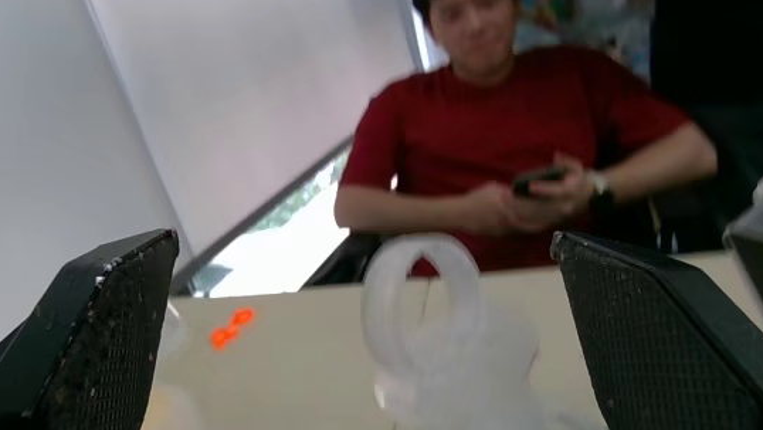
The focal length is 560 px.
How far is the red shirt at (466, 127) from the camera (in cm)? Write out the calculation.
Physical size ≈ 52.8 cm
Edges: (352, 151), (648, 90)
Size in pixels = √((648 - 352)² + (151 - 90)²) = 302 px
Distance = focal length × physical size / size in pixels = 560 × 52.8 / 302 = 97.9 cm
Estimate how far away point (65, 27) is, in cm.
85.0
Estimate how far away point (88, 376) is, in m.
0.07
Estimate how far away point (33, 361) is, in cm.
6.2
